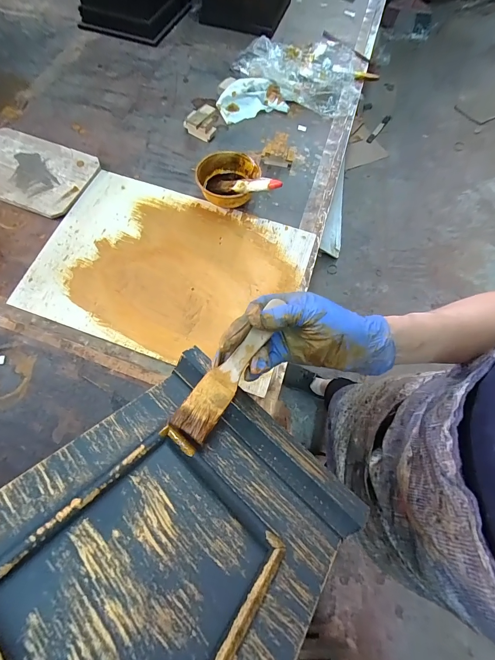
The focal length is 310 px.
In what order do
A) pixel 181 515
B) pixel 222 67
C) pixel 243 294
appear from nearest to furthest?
pixel 181 515, pixel 243 294, pixel 222 67

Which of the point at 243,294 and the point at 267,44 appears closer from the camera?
the point at 243,294

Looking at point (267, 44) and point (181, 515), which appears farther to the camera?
point (267, 44)

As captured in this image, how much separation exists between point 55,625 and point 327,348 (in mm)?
243

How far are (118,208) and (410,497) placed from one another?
61.4 cm

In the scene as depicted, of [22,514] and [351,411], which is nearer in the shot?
[22,514]

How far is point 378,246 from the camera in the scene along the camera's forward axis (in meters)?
1.424

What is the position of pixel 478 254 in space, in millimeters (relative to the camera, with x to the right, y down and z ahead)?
(993, -334, 1345)

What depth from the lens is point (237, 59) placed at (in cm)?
71.3

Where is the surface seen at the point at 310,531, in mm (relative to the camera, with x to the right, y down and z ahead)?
(47, 151, 243)

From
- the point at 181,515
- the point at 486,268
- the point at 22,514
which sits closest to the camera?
the point at 22,514

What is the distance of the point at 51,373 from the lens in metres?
0.465

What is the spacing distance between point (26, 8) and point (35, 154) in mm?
568

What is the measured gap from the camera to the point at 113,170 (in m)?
0.600

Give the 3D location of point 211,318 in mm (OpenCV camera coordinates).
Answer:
(-59, -21, 501)

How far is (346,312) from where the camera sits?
28.0 cm

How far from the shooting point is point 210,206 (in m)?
0.574

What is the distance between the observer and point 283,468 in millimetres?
265

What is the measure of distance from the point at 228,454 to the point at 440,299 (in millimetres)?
1353

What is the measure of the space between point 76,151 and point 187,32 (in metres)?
0.501

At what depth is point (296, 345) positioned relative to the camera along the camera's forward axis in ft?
0.967

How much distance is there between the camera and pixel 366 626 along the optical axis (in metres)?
0.969

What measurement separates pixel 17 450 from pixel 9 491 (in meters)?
0.299
